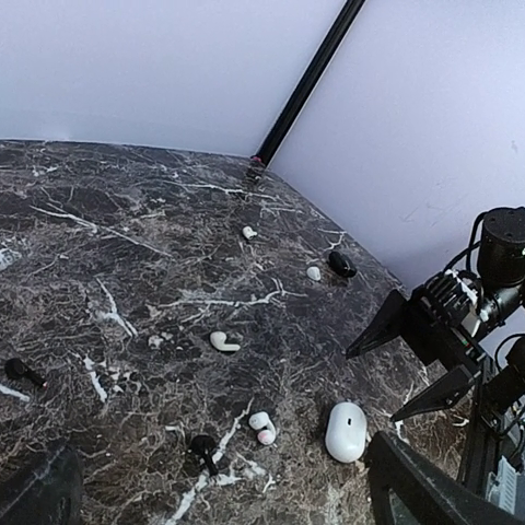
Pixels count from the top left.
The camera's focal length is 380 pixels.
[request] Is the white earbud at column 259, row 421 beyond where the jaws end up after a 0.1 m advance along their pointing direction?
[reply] yes
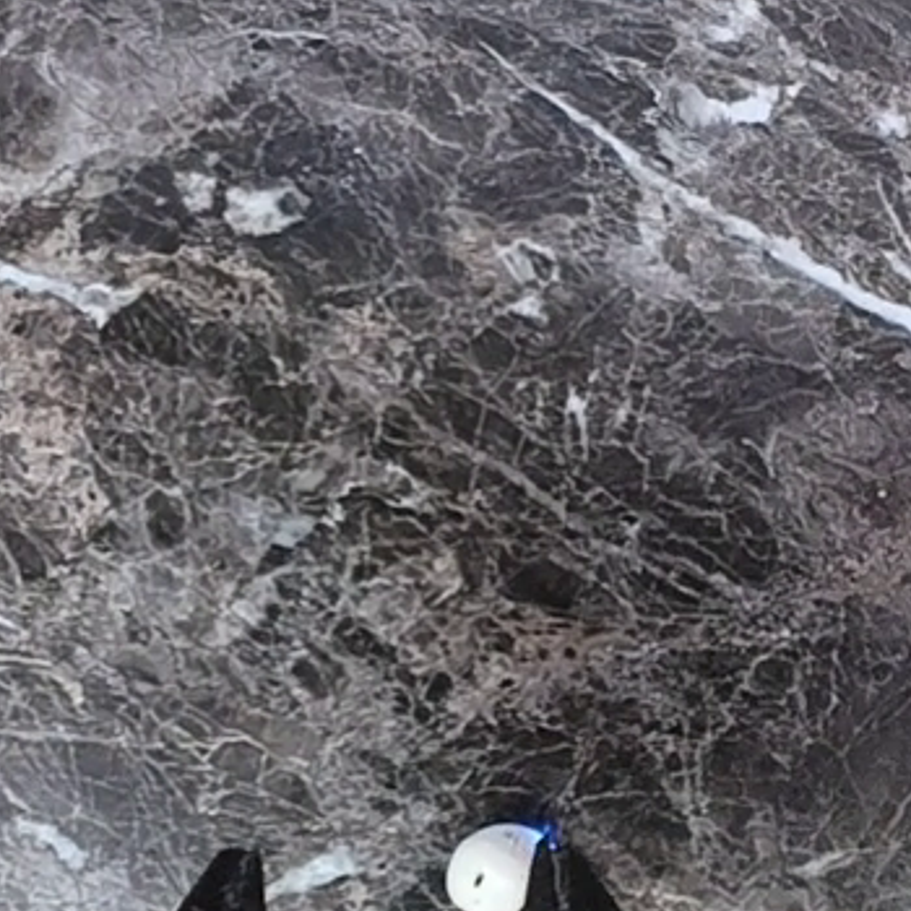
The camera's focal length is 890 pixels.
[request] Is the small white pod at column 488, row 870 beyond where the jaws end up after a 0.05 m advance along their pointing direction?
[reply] no
